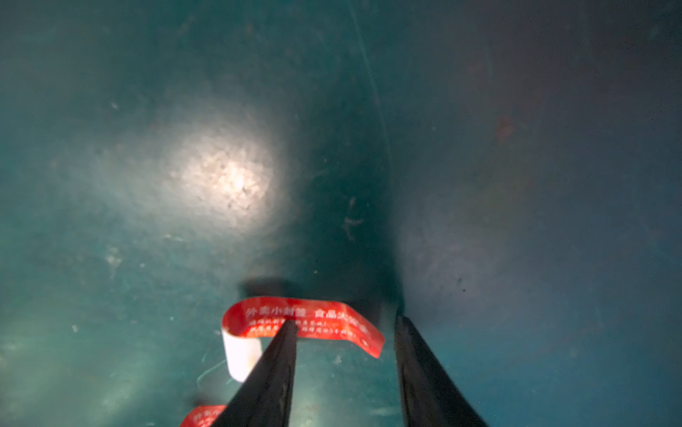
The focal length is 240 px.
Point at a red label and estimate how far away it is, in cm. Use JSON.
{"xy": [325, 319], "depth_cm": 8.9}
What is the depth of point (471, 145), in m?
0.07
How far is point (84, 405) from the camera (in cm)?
11.4
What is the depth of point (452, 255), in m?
0.08
